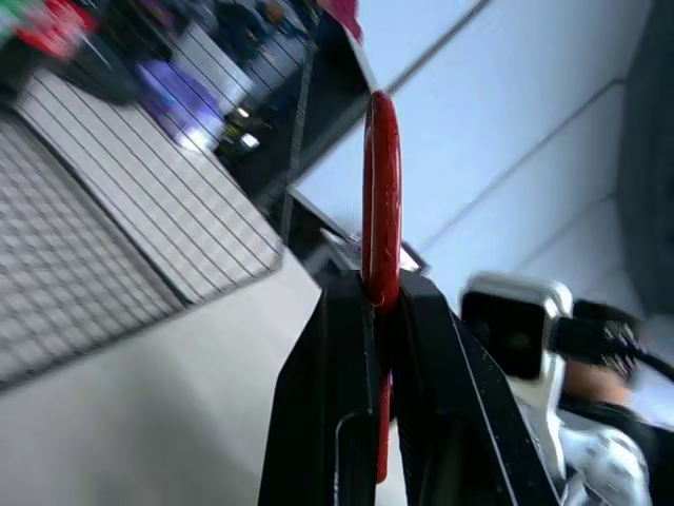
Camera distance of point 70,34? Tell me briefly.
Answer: Depth: 234 mm.
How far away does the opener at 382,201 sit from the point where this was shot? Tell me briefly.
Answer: 72 mm.
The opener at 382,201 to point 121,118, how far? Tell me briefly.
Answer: Just about 518 mm.
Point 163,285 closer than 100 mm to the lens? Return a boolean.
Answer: false
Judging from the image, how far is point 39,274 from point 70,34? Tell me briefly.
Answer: Roughly 136 mm.
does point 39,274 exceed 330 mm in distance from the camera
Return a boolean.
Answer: false
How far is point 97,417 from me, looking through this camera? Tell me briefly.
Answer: Maybe 173 mm.
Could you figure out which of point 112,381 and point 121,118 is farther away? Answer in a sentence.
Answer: Point 121,118 lies farther out.
